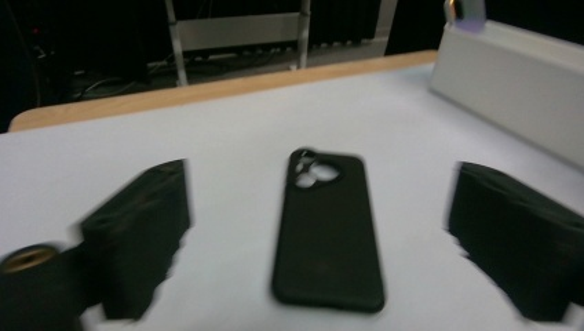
Can the hand, opened 200 mm, get around the black phone case located at (327, 229)? (yes/no)
=> Yes.
camera to the black phone case located at (327, 229) distance pls
Give it in mm.
=> Approximately 236 mm.
